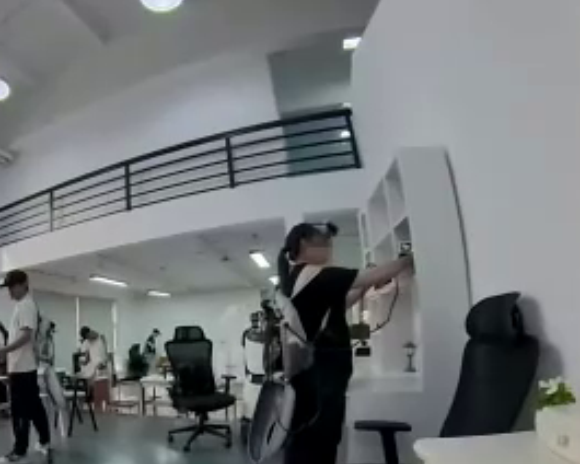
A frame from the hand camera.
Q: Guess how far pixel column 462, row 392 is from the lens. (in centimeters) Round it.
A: Depth: 127 centimeters.
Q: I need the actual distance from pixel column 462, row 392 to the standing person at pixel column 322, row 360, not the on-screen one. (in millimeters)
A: roughly 602 millimeters
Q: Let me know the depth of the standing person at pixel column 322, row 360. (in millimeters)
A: 1469 millimeters, roughly.
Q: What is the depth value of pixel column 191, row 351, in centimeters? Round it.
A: About 290 centimeters from the camera.
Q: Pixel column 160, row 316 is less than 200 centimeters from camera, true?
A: No.
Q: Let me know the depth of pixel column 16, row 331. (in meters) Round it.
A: That's 1.84 meters.
